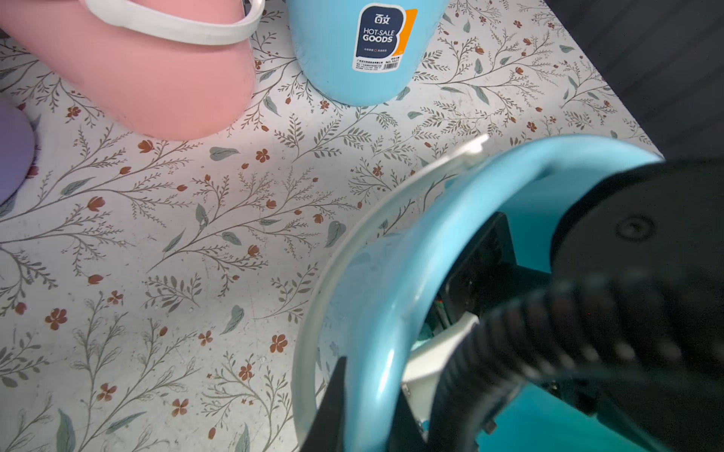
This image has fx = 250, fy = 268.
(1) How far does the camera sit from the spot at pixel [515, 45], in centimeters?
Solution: Depth: 44.0 centimeters.
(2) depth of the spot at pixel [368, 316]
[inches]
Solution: About 2.8 inches from the camera.
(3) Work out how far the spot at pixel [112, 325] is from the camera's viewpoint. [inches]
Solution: Estimated at 9.2 inches.
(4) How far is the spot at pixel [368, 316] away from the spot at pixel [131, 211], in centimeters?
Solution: 31.3 centimeters or so.
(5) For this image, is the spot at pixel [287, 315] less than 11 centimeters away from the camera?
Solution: no
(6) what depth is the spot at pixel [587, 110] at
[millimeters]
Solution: I'd estimate 421 millimeters.
